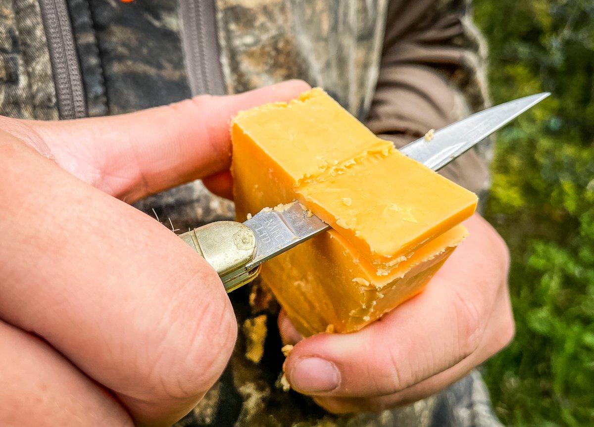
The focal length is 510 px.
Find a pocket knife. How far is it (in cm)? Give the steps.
Pixel: (304, 225)
Opposite edges: (209, 261), (547, 95)
Span in the image = √((547 − 209)² + (261 − 95)²) = 377 px
True span ≈ 9.5 cm
Distance from the camera = focal length × true span ÷ span in the image = 510 × 9.5 ÷ 377 = 12.9 cm
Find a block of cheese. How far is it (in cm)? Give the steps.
Pixel: (356, 208)
Opposite edges: (256, 108), (413, 295)
Span in the image = √((413 − 256)² + (295 − 108)²) = 244 px
True span ≈ 6.6 cm
Distance from the camera = focal length × true span ÷ span in the image = 510 × 6.6 ÷ 244 = 13.8 cm
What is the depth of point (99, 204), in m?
0.10
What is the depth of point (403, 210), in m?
0.12
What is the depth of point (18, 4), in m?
0.14
